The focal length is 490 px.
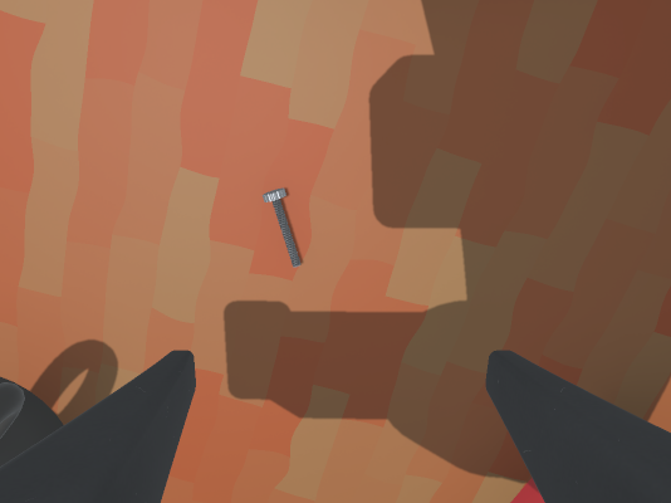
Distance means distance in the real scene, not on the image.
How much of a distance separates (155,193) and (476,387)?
0.428 feet

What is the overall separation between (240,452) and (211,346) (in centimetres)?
4.6

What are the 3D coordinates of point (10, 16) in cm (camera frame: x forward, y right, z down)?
(13.9, -9.4, -6.8)

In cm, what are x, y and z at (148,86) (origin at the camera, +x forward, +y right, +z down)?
(14.6, -5.6, -5.0)

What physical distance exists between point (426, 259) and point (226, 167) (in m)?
0.071

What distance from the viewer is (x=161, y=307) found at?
0.166 metres

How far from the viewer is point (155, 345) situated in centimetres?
17.0

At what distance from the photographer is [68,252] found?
159mm

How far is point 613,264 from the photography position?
16.7 centimetres

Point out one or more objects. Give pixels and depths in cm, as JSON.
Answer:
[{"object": "bolt", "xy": [283, 223], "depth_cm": 15.4}]

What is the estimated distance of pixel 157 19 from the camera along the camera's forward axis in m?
0.141

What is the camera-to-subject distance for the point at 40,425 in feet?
0.549

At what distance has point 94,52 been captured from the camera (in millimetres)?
143

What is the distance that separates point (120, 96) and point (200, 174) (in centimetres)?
3.3

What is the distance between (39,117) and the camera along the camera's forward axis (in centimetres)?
14.7
